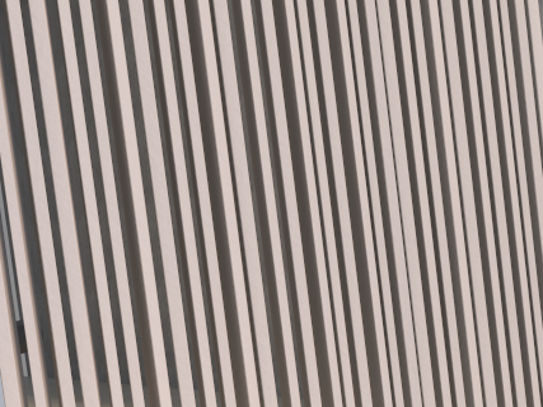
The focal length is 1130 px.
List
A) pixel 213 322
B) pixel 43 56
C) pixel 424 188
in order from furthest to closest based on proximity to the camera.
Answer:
1. pixel 424 188
2. pixel 213 322
3. pixel 43 56

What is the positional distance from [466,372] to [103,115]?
0.64 meters

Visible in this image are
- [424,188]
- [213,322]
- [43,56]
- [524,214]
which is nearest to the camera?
[43,56]

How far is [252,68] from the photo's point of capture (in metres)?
1.36

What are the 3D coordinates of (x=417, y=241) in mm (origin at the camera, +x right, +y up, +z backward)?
(198, -51, -1533)

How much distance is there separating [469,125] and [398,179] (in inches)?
6.7

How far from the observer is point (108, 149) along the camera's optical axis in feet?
4.05

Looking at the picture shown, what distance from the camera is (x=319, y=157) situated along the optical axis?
1.41 metres

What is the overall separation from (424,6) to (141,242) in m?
0.56

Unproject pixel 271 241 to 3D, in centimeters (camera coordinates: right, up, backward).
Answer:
(0, -5, -136)

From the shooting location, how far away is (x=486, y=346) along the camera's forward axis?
61.3 inches

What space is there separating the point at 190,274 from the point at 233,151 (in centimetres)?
16

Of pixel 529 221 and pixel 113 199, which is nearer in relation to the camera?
pixel 113 199

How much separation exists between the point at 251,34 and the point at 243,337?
0.36 meters

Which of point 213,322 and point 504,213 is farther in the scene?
point 504,213

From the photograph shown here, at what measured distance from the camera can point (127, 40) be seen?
6797 mm

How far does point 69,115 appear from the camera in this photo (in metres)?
7.49

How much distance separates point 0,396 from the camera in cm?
262

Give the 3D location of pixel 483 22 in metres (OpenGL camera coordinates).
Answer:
(0.30, 0.25, -1.60)

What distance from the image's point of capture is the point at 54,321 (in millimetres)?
1179

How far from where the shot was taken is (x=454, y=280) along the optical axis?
1.55 meters

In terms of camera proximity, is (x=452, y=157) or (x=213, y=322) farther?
(x=452, y=157)

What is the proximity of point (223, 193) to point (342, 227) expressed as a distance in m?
0.19
